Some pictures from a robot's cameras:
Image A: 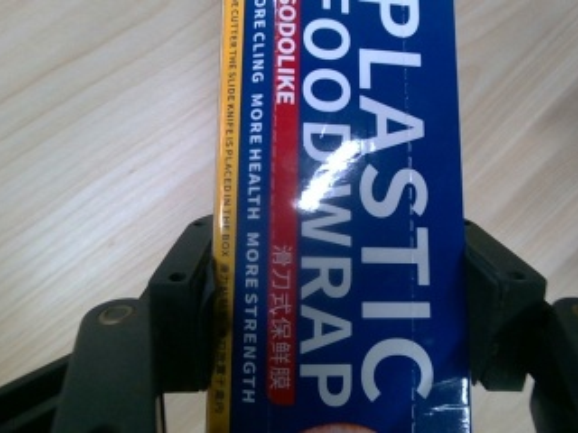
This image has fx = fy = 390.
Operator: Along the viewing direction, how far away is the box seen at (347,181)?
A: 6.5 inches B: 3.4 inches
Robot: B
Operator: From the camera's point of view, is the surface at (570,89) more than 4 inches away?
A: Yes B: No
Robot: A
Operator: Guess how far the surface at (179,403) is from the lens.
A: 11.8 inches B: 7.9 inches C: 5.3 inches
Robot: B
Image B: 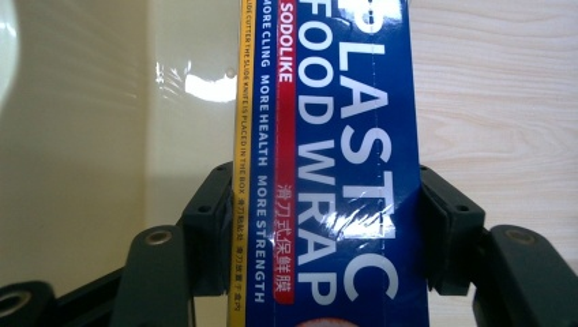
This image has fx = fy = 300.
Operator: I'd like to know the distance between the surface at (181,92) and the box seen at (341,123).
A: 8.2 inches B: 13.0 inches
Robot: A
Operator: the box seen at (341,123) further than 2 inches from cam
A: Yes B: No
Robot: A
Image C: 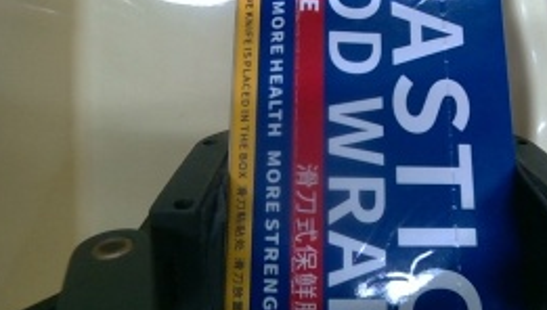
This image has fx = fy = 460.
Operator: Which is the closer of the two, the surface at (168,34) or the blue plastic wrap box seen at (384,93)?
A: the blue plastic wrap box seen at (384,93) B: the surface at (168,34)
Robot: A
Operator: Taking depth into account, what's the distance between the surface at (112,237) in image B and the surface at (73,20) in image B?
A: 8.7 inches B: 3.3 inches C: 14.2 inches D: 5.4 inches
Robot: D
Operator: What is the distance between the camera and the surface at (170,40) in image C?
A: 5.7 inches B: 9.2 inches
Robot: B
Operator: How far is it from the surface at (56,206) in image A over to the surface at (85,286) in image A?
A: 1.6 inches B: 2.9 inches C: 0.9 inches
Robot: A
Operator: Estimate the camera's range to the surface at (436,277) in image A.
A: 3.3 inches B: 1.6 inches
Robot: A
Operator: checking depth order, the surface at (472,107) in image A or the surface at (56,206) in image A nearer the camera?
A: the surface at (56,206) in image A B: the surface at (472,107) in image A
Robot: A
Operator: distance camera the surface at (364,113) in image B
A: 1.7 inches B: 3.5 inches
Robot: B
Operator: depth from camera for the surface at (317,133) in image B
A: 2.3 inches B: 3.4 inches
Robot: B
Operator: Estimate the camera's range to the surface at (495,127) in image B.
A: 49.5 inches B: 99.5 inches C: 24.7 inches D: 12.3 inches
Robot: D
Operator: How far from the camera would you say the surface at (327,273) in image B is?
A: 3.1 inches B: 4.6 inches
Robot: A
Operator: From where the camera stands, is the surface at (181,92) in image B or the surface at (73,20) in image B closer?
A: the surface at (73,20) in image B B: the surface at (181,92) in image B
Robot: A
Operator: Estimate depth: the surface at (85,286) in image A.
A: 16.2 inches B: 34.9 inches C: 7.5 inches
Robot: C
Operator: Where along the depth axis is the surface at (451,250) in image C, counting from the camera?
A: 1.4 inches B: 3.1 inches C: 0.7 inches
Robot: B
